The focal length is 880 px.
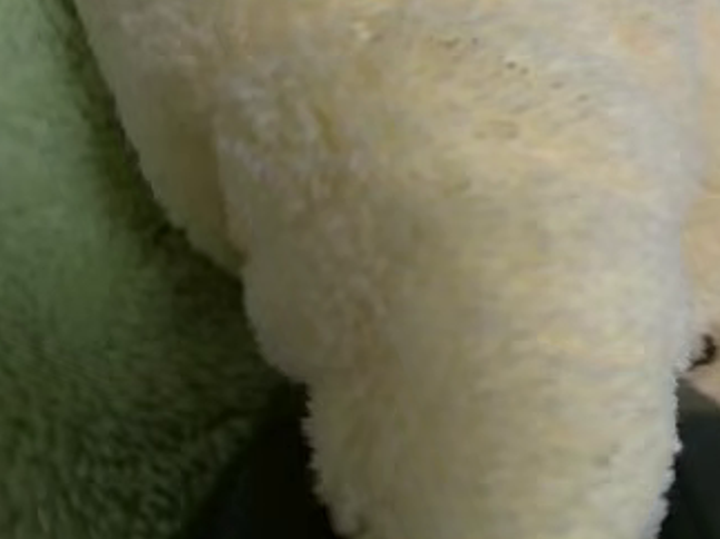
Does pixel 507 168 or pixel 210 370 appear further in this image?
pixel 210 370

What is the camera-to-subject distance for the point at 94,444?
0.086m

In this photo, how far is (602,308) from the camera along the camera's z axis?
6.0 cm

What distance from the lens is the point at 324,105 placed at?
2.53 inches

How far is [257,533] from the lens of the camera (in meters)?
0.061

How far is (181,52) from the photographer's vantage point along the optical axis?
0.076 meters

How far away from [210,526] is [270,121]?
3.0cm

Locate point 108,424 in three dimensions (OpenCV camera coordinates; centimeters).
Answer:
(-2.5, 1.5, 8.6)

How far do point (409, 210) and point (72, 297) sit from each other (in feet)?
0.138

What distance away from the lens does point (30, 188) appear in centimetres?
8.9

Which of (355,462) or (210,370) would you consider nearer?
(355,462)

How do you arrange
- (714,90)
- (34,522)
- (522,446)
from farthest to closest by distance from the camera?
1. (714,90)
2. (34,522)
3. (522,446)

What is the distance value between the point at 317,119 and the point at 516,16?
0.061 feet

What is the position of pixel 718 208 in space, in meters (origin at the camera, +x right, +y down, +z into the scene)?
(0.047, -0.008, 0.114)

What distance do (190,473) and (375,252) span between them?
0.120 ft

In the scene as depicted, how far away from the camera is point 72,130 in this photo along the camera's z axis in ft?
0.298

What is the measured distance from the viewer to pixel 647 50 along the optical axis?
0.094m

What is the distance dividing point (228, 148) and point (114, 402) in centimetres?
3.1

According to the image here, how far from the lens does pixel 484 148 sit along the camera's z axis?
6.2 centimetres

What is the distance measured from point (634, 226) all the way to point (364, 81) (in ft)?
0.073

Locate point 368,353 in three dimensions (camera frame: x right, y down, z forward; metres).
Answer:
(0.001, 0.006, 0.062)

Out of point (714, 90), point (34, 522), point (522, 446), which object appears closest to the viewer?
point (522, 446)

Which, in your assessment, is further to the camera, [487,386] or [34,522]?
[34,522]
